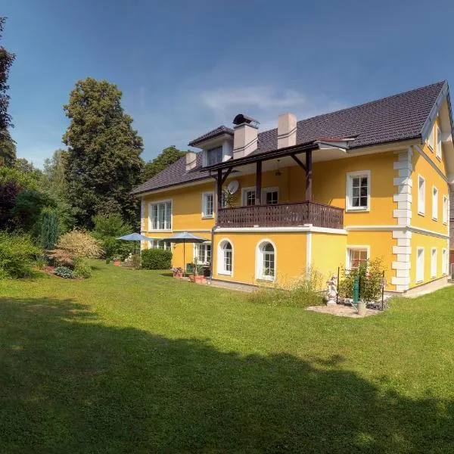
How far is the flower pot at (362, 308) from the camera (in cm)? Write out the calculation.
Edge pixels: (361, 301), (361, 316)
Real span ≈ 40.6 cm
Span in the image = 316 − 301 = 15 px
Focal length ≈ 360 px
Depth = focal length × real span ÷ span in the image = 360 × 40.6 ÷ 15 = 974.4 cm
